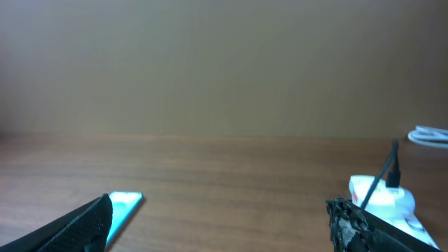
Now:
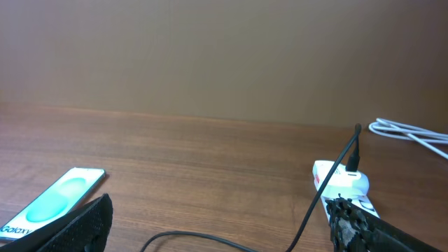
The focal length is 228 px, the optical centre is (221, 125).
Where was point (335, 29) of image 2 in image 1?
[360, 40]
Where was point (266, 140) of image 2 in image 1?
[296, 156]
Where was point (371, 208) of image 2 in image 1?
[420, 227]
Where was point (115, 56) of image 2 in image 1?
[146, 84]
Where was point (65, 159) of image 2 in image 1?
[106, 184]
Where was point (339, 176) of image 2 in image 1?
[379, 194]
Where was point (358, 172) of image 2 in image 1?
[400, 188]
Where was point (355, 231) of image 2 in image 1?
on the gripper
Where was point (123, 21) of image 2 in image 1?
[152, 52]
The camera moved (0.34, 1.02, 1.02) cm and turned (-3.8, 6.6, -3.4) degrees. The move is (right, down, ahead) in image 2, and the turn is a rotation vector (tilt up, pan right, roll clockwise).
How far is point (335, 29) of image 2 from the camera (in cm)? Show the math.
In image 1: (360, 40)
Lens distortion: small
Corrected for the turn = (360, 40) rotated by (3.8, -6.6, 3.4) degrees = (334, 36)
Shift in y = 36 - 29 = 7 px, too small to triangulate
Depth ≈ 51.3 cm
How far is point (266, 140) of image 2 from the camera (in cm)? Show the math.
In image 1: (296, 156)
Lens distortion: small
Corrected for the turn = (296, 156) rotated by (3.8, -6.6, 3.4) degrees = (266, 143)
Shift in y = 143 - 140 = 3 px, too small to triangulate
Depth ≈ 53.7 cm
